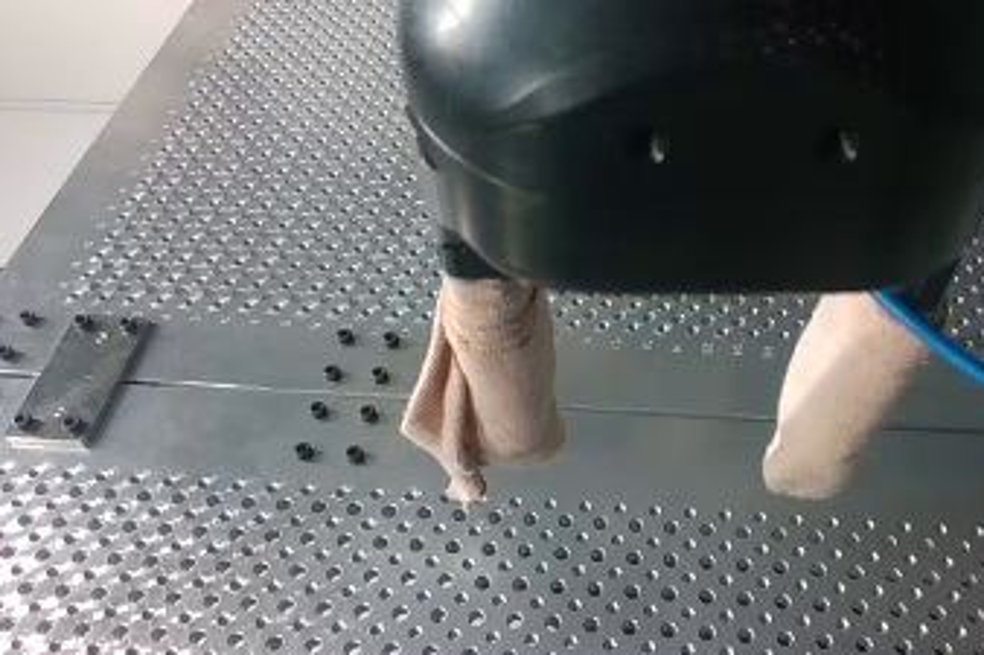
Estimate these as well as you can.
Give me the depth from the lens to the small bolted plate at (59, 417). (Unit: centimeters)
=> 53.2 cm
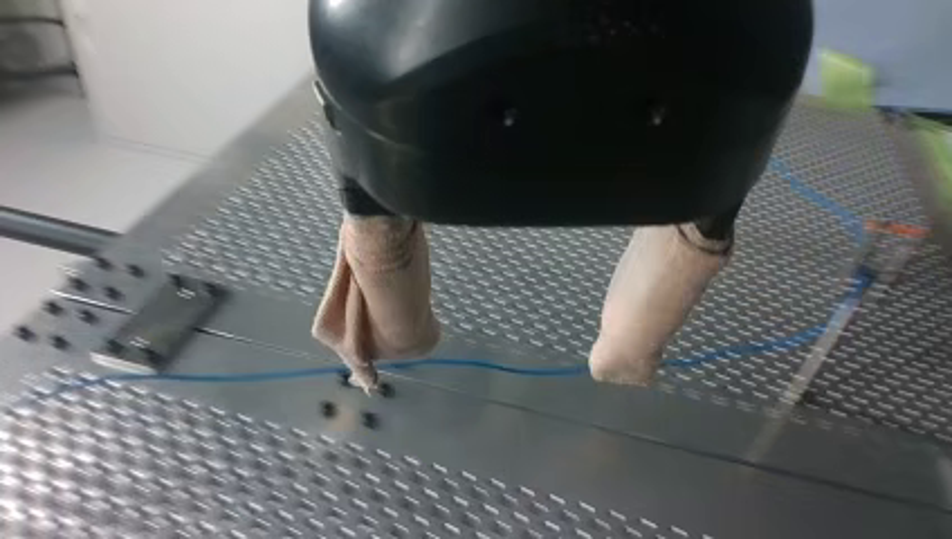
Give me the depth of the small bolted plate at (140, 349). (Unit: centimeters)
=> 50.1 cm
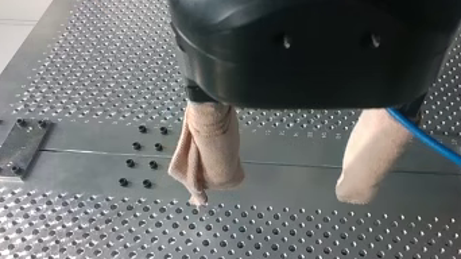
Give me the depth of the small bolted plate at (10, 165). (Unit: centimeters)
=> 53.4 cm
